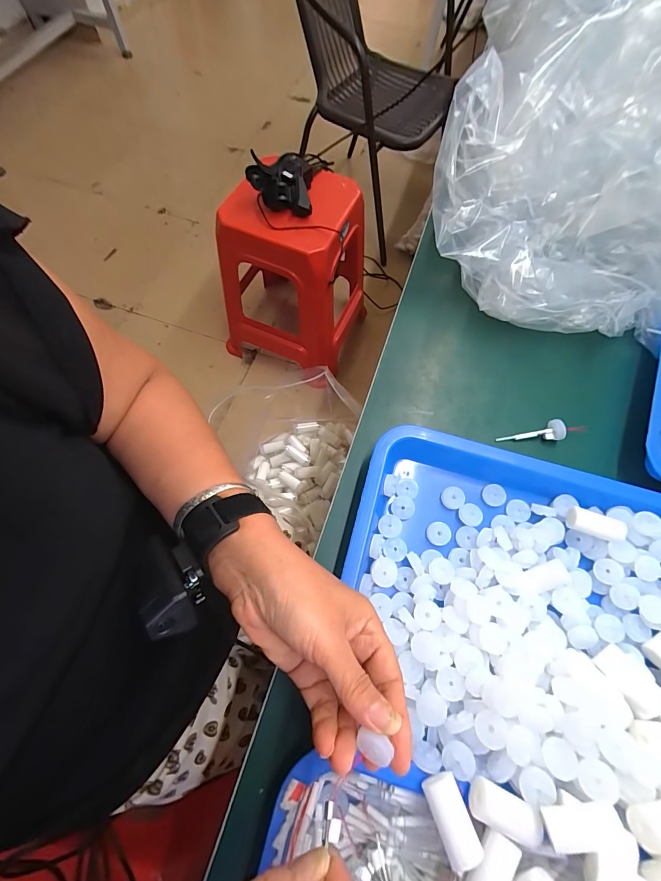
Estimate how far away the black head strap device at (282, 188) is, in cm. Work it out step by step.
Edges: (293, 152), (293, 215)
Physical span ≈ 14.2 cm
Span in pixels = 215 - 152 = 63 px
Focal length ≈ 360 px
Distance = focal length * physical span / span in pixels = 360 * 14.2 / 63 = 81.1 cm
